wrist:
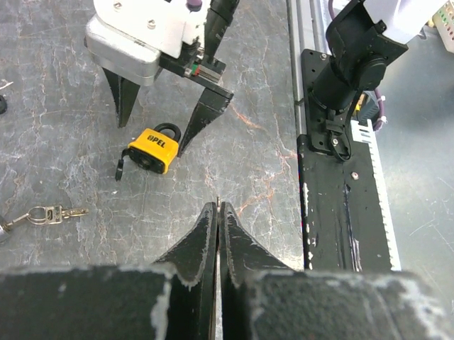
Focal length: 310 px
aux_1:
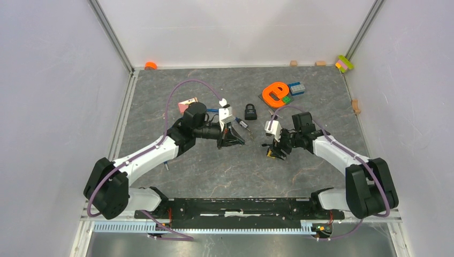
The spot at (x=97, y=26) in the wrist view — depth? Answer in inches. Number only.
6
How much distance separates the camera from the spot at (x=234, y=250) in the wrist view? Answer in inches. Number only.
3
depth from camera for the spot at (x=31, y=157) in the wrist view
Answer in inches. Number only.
13
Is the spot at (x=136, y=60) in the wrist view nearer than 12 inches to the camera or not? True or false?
True
